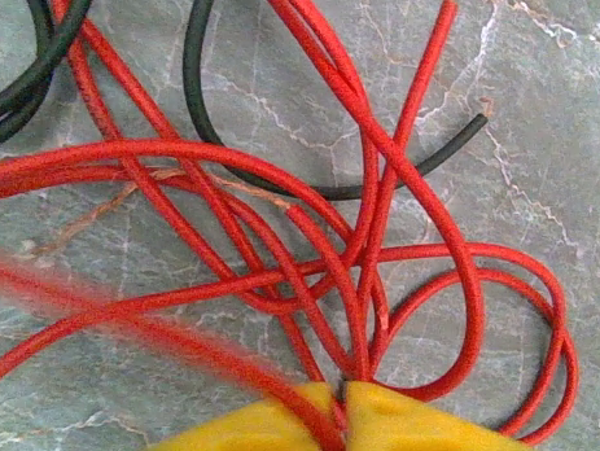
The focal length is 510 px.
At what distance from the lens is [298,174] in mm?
120

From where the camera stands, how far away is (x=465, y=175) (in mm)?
131

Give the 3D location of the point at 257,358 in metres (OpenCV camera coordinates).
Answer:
(-0.010, 0.032, 0.122)

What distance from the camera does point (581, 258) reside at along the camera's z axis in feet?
0.471

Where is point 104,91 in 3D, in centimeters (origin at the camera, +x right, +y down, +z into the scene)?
(-4.0, -2.8, 10.8)

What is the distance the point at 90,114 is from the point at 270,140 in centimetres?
3.8

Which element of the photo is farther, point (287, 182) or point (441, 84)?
point (441, 84)

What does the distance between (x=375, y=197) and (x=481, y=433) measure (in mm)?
52

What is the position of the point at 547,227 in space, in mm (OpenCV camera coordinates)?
(71, 1, 139)

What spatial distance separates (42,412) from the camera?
0.366 feet

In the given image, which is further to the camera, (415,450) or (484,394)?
(484,394)

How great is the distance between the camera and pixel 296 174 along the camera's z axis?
0.120 metres

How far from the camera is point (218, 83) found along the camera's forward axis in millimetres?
113

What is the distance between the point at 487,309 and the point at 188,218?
0.274 ft

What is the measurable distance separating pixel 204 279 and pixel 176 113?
0.122 feet

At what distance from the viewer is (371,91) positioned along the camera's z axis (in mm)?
122

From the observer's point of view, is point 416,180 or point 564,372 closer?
point 416,180

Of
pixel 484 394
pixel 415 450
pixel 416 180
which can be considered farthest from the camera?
pixel 484 394

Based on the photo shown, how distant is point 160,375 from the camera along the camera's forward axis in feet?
0.383

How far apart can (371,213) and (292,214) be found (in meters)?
0.017

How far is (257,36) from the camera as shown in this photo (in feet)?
0.374

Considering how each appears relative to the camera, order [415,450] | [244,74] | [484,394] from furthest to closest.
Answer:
[484,394] → [244,74] → [415,450]

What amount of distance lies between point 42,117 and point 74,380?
0.182 ft
